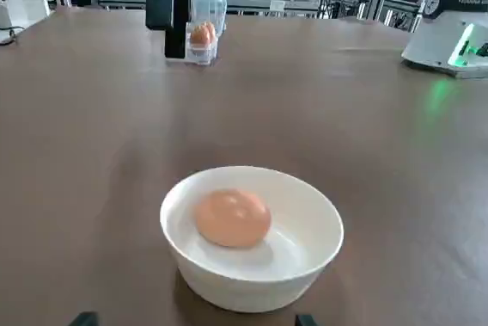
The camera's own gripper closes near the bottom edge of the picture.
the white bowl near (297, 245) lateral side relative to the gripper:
Right.
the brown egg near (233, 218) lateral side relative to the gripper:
Right.
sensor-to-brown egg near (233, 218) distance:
24cm.
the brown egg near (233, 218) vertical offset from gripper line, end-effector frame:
Up: 3cm.
